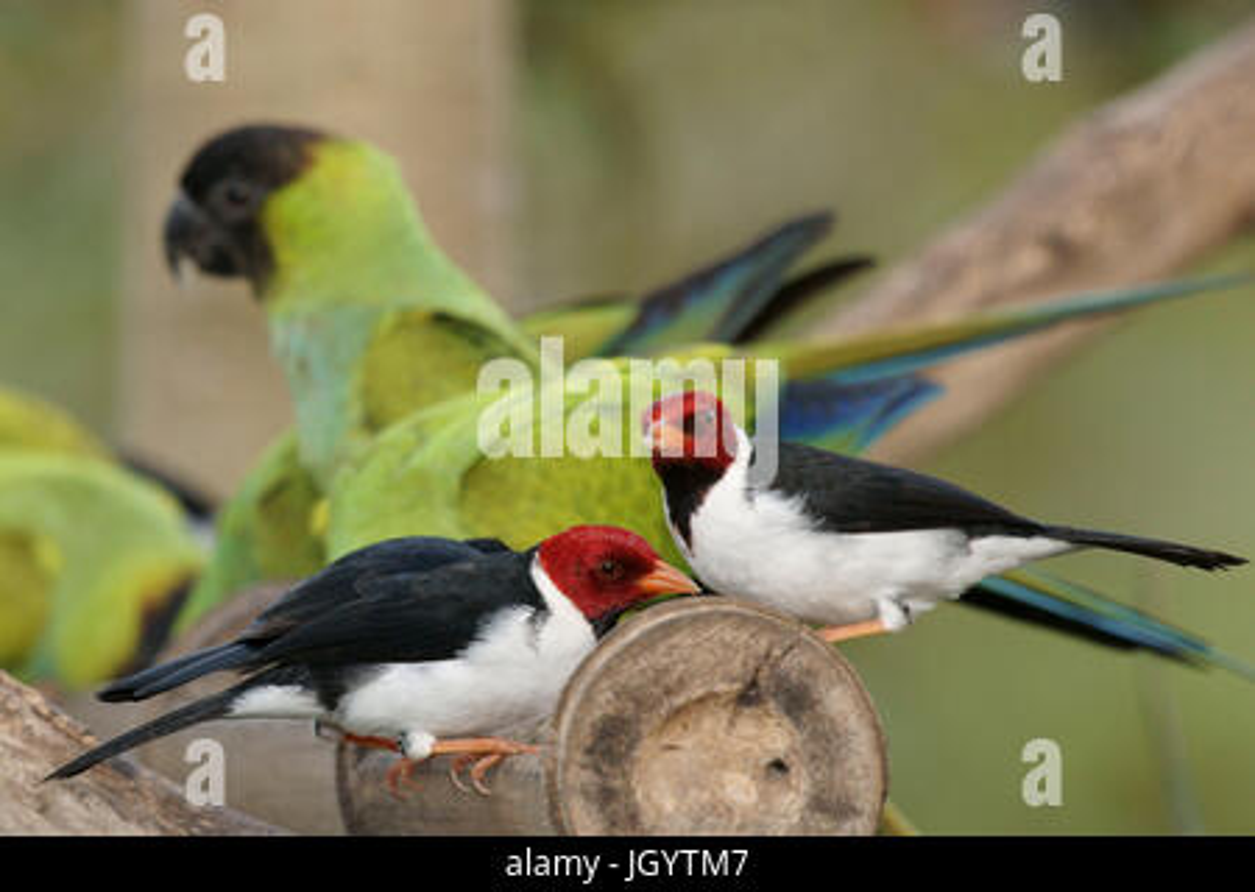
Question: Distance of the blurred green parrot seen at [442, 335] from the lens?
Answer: 865 millimetres

